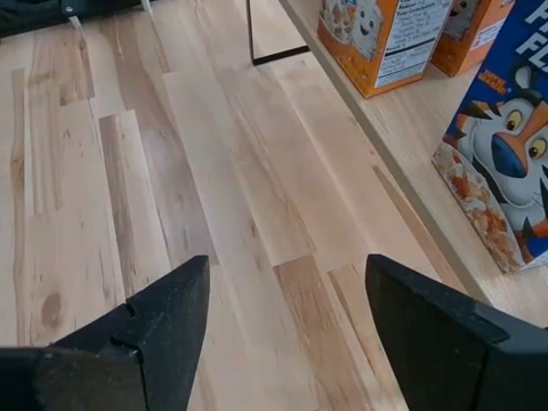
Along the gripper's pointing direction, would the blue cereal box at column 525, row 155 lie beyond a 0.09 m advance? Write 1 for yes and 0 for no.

0

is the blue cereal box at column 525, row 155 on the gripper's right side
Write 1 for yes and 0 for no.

1

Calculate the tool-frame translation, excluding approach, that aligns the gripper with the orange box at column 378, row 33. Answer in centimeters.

right 5 cm / up 7 cm

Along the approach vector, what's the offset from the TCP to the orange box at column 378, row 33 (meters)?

0.12 m

